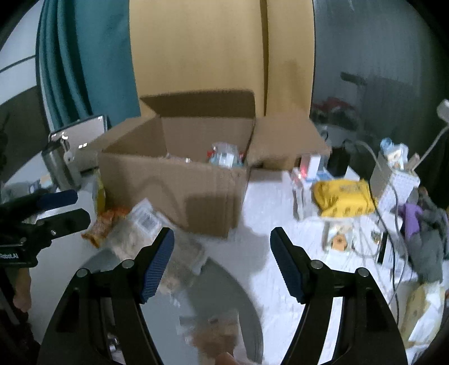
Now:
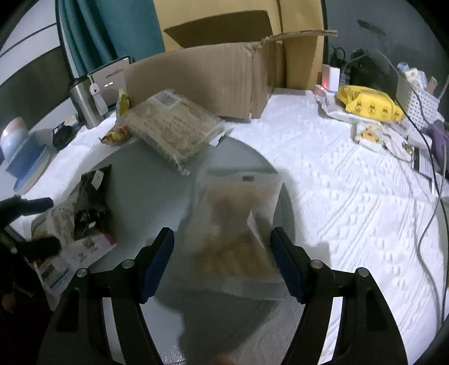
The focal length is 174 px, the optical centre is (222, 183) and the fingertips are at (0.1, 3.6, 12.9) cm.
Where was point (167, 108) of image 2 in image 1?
[149, 234]
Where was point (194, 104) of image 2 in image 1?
[175, 227]
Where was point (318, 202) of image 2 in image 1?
[282, 323]
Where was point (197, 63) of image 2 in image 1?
[176, 179]
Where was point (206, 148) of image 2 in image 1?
[190, 278]
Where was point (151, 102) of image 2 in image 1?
[134, 227]
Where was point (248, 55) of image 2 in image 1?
[231, 183]
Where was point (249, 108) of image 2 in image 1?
[229, 226]
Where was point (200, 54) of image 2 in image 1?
[180, 171]
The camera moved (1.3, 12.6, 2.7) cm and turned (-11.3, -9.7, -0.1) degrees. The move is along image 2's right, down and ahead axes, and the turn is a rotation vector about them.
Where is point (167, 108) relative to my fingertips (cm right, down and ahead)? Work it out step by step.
Same point in image 1: (149, 234)
Lens distortion: too large to triangulate
Depth ≈ 21.0 cm
Right of the camera ≈ -7.5 cm
Down from the camera ≈ -10.2 cm
Offset = (right, down, depth) − fingertips = (-7.5, -10.2, 21.0) − (0.1, 3.6, 12.9) = (-7.6, -13.8, 8.1) cm
Is that point where the fingertips would close? no
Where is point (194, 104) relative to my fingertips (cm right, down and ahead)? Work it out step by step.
Same point in image 1: (175, 227)
Lens distortion: too large to triangulate
Depth ≈ 22.5 cm
Right of the camera ≈ -4.0 cm
Down from the camera ≈ -11.2 cm
Offset = (right, down, depth) − fingertips = (-4.0, -11.2, 22.5) − (0.1, 3.6, 12.9) = (-4.1, -14.8, 9.6) cm
Is that point where the fingertips would close? no
